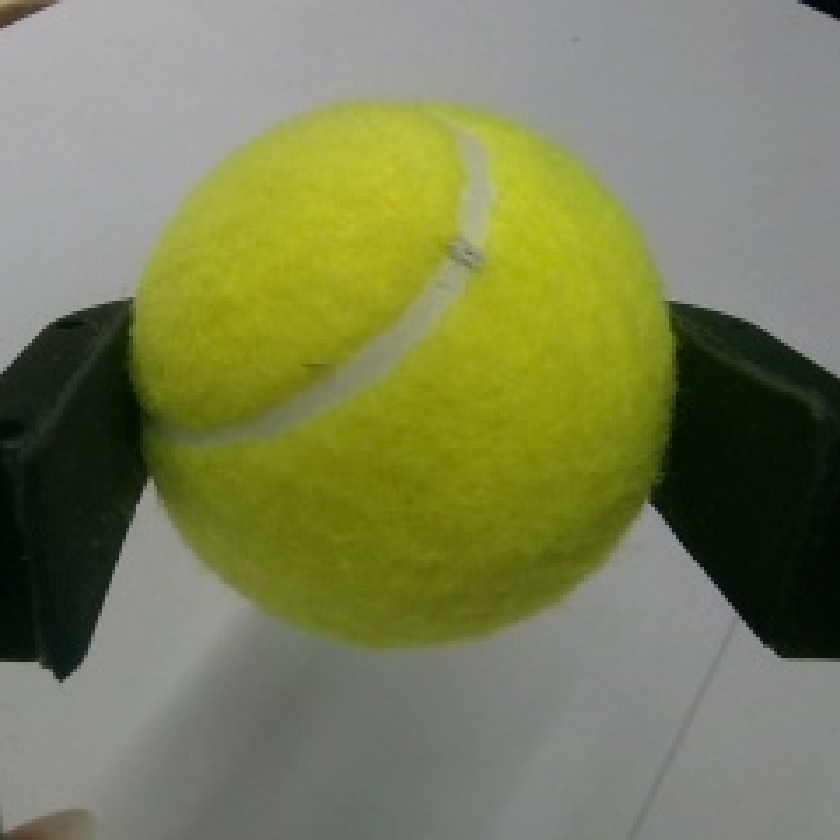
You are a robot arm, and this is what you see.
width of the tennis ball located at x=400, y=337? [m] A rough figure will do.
It's about 0.07 metres across.
